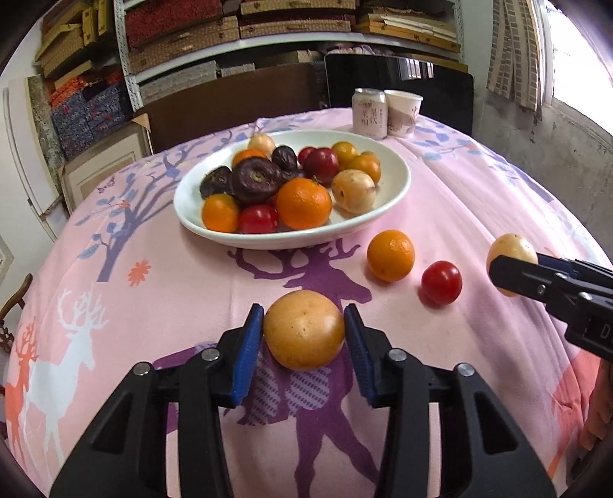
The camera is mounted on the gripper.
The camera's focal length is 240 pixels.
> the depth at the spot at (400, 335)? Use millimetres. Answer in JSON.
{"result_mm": 135}
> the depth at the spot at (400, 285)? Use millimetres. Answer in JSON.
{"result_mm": 162}
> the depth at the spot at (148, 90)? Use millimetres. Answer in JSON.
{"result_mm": 749}
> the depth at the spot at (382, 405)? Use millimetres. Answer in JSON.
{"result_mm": 65}
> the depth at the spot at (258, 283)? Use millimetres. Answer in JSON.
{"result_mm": 175}
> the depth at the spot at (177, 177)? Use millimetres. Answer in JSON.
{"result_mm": 333}
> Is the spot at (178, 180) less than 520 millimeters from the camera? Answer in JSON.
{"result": true}
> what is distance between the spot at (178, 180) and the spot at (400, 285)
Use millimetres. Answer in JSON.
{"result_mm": 342}
